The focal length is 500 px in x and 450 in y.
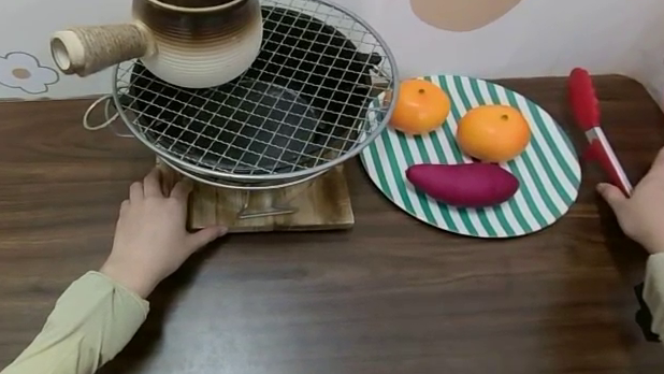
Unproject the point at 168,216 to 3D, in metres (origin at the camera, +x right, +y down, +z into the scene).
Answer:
(-0.153, 0.031, 0.457)

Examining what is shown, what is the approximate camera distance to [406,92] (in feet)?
1.99

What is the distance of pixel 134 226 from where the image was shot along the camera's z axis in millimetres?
443

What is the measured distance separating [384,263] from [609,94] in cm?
45.3

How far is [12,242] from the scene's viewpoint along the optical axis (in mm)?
505

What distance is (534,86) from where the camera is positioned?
2.349 feet

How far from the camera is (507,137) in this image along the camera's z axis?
597 millimetres

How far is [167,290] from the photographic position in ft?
1.67

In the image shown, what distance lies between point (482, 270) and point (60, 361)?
1.359 ft

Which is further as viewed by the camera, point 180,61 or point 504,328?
point 504,328

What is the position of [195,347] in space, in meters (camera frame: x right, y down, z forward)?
(-0.132, 0.172, 0.486)

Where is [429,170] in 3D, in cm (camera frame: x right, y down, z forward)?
(10.2, -2.1, 57.7)

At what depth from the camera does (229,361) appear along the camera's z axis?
1.589 ft

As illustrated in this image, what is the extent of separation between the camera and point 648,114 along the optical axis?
2.406 feet

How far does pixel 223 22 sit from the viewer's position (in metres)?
0.38

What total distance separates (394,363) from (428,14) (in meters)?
0.41

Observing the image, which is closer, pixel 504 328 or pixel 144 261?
pixel 144 261

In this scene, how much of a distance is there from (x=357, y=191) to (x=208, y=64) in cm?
26.7

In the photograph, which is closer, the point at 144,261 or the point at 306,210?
the point at 144,261

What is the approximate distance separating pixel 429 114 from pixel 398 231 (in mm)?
164

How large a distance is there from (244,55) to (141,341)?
12.69 inches
